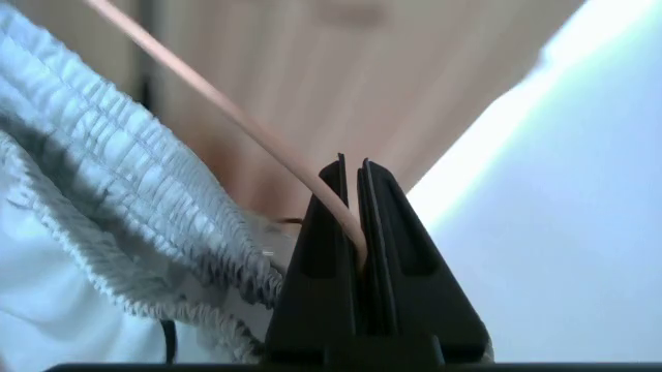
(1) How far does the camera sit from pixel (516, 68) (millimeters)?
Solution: ~791 mm
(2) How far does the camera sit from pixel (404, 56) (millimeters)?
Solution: ~748 mm
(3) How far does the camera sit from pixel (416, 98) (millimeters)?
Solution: ~840 mm
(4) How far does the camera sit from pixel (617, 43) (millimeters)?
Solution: ~647 mm
